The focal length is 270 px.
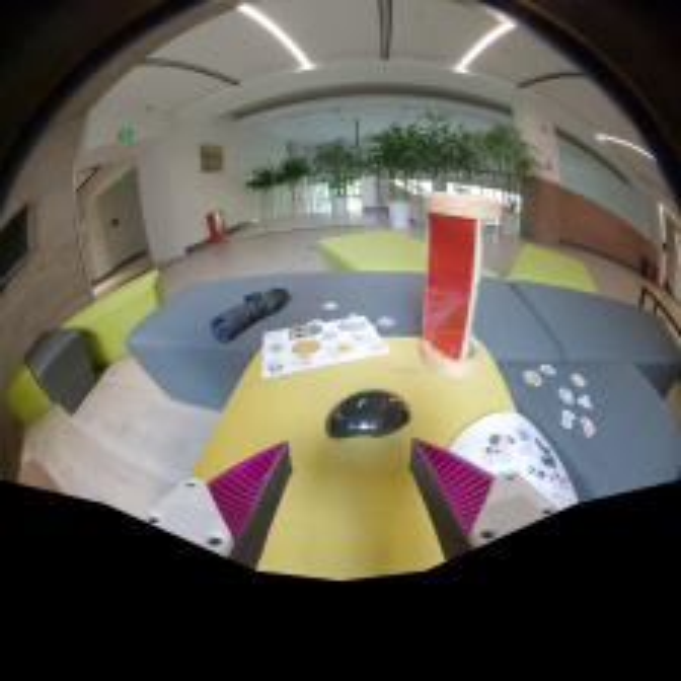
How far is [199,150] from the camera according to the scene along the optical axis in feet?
11.626

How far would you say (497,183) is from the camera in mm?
3297

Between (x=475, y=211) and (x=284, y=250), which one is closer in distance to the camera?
(x=475, y=211)

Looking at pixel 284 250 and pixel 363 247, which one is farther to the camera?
pixel 284 250

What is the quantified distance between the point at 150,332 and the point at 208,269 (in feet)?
8.434

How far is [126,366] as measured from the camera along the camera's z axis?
121.2 cm

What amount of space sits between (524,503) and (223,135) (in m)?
6.551

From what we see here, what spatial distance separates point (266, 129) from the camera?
16.734 ft

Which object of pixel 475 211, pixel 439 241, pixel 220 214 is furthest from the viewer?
pixel 220 214

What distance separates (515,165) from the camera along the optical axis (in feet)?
8.902

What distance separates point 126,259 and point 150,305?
5.434 meters

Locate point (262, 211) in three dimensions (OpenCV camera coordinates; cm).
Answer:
(-189.7, -313.2, 575.3)

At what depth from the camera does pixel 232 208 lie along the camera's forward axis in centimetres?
501.0

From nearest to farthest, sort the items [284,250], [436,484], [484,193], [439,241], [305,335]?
[436,484]
[439,241]
[305,335]
[284,250]
[484,193]

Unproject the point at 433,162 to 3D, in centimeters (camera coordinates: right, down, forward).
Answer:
(130.1, -250.0, 296.5)

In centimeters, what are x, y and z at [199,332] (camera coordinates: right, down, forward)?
(-39.1, -1.9, 66.2)

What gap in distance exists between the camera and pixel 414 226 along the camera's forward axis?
12.562 ft

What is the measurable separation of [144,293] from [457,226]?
1.613 meters

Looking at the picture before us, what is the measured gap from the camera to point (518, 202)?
3.446 m

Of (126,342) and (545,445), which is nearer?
(545,445)

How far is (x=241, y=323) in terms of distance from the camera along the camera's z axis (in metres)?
0.616

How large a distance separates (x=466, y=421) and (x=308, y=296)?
57.9 cm

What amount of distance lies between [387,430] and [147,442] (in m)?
0.982
